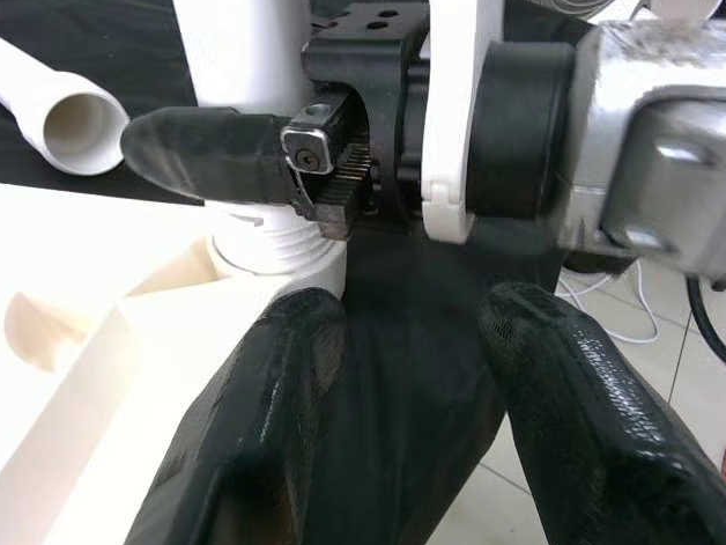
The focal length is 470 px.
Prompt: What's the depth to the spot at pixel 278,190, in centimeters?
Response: About 12.1 centimeters

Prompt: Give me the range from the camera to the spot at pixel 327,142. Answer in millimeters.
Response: About 103 millimeters

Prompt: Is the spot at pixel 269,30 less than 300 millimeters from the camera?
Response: Yes

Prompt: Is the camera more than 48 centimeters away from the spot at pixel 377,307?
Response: No

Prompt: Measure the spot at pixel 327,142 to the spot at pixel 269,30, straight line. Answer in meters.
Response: About 0.043 meters

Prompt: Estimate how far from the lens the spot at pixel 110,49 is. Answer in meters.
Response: About 0.351 meters

